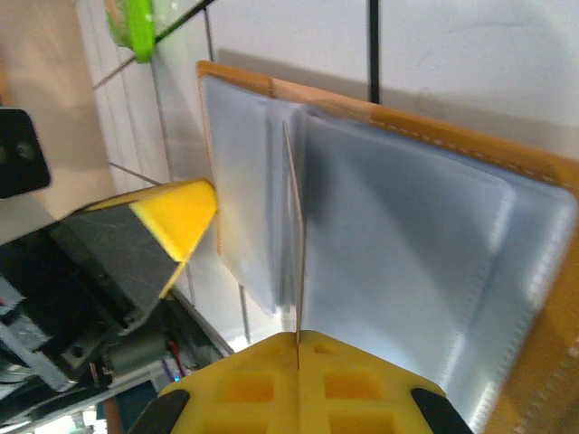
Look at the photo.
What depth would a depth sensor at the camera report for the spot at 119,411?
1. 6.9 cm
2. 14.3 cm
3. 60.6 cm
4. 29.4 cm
3. 60.6 cm
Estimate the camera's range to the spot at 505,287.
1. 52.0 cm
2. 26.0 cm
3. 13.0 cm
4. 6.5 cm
4. 6.5 cm
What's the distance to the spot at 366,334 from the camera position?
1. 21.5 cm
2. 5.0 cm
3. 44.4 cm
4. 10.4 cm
4. 10.4 cm
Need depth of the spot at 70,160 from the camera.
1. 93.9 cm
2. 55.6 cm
2. 55.6 cm
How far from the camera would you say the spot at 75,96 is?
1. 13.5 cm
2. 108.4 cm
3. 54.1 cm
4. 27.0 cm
3. 54.1 cm
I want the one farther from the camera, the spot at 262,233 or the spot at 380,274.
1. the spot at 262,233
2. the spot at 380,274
1. the spot at 262,233
